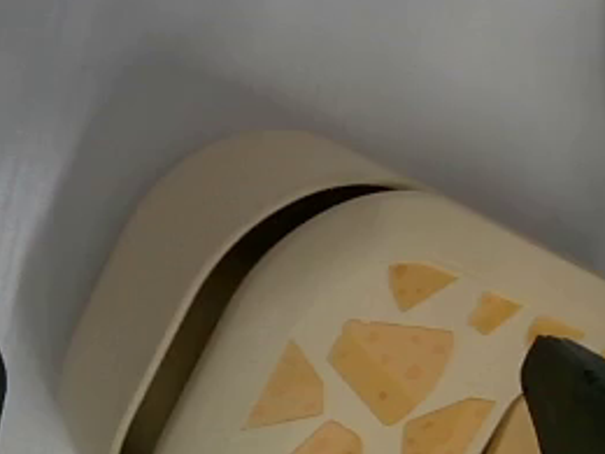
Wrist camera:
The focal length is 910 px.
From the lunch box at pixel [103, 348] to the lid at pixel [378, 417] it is 0.062 m.
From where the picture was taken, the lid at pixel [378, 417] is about 0.200 m away.
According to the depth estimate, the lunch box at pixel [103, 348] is 0.182 m from the camera.
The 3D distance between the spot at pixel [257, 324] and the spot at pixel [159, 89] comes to 0.059 m.
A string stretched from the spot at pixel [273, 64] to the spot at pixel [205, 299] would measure 0.065 m.
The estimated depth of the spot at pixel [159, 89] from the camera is 0.198 m.
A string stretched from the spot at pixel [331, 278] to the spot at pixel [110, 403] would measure 0.049 m.
